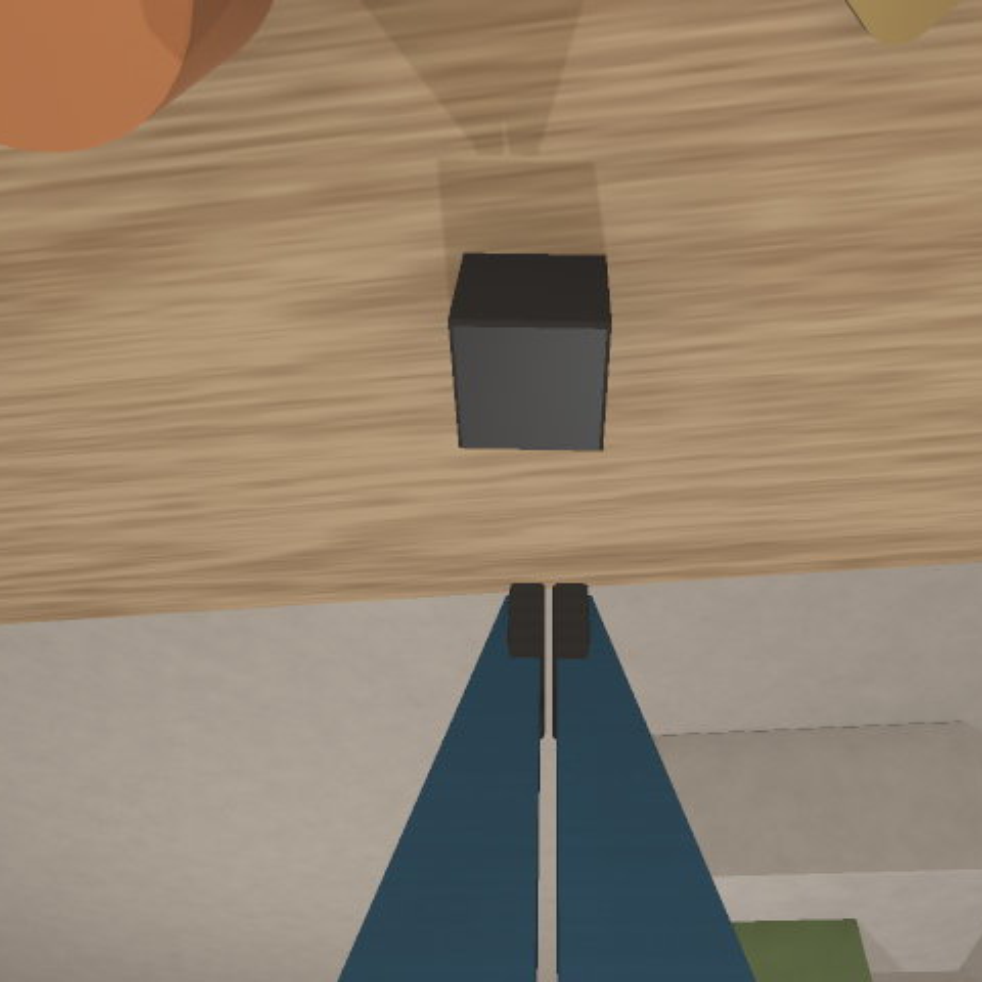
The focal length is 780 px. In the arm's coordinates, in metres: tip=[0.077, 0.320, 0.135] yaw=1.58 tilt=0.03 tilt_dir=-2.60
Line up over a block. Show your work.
Block: at (530, 350)
Where the gripper would land: (553, 427)
Offset right in the picture ~ -0.005 m
Offset up in the picture ~ 0.017 m
Picture right, in the arm's axes = (cos(yaw), sin(yaw)) = (cos(1.58), sin(1.58)) = (-0.009, 1.000)
Picture up, in the arm's axes = (-sin(yaw), cos(yaw)) = (-1.000, -0.009)
Move = offset right * picture right + offset up * picture up = -0.005 * (-0.009, 1.000) + 0.017 * (-1.000, -0.009) = (-0.017, -0.005) m
Goal = tip + move = (0.077, 0.320) + (-0.017, -0.005) = (0.060, 0.315) m
Distance to move = sqrt((-0.017)**2 + (-0.005)**2) = 0.018 m
Already lined up (within 0.02 m)? 0.018 < 0.02, so yes
